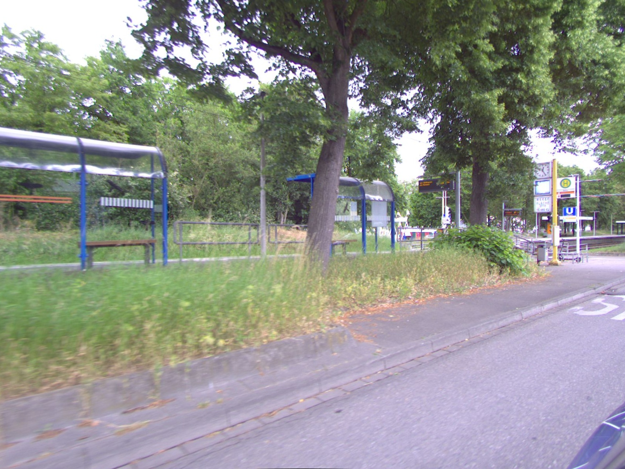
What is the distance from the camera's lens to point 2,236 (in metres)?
15.4

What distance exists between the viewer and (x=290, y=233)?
4.48 m

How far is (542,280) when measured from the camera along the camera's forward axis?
11433 millimetres

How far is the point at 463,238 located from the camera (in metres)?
12.3

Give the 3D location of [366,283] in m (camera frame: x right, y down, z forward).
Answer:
(1.10, 0.95, 7.95)

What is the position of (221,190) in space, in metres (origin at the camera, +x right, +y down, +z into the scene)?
(-5.36, -2.50, 22.79)

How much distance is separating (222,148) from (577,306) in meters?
18.8

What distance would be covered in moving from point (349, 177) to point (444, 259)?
4245 mm

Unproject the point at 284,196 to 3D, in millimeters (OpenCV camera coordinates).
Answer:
(-1838, -2437, 25659)

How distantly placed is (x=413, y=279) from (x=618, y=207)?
312 feet

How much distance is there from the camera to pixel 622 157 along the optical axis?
28004 mm

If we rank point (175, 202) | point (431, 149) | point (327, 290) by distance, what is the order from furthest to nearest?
point (175, 202) > point (431, 149) > point (327, 290)

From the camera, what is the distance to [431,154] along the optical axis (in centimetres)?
1238

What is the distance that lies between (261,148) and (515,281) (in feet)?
25.5

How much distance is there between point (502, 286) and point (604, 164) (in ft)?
91.3

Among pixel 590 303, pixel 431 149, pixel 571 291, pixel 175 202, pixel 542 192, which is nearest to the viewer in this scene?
pixel 590 303

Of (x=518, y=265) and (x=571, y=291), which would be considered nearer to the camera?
(x=571, y=291)

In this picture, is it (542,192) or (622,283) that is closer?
(622,283)

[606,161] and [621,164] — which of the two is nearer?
[621,164]

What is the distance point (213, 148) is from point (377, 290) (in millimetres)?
17121

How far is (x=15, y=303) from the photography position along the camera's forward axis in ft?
13.5

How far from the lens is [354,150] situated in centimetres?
967

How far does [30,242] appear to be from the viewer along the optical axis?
15.0 m
